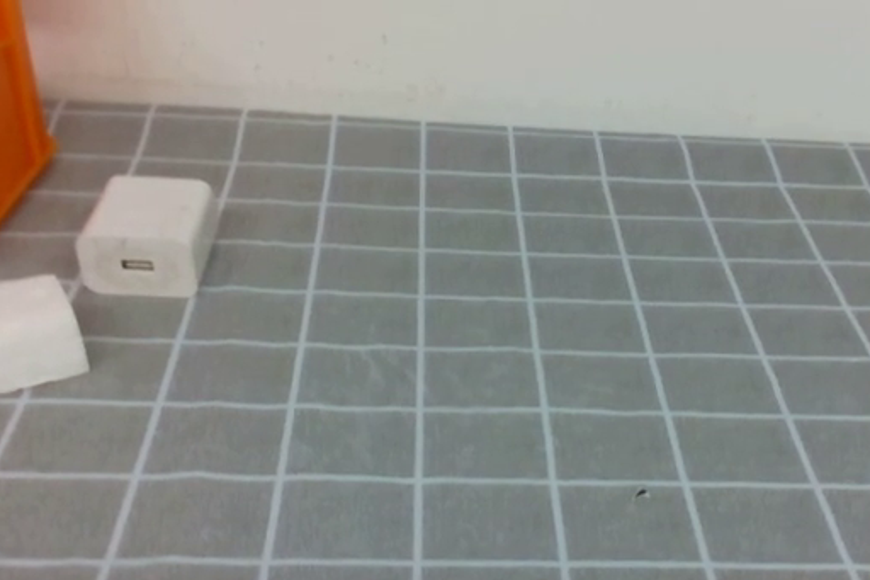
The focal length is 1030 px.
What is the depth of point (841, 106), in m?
0.614
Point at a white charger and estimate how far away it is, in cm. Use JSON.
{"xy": [146, 237], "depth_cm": 43.1}
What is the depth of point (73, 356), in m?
0.397
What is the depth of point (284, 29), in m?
0.566
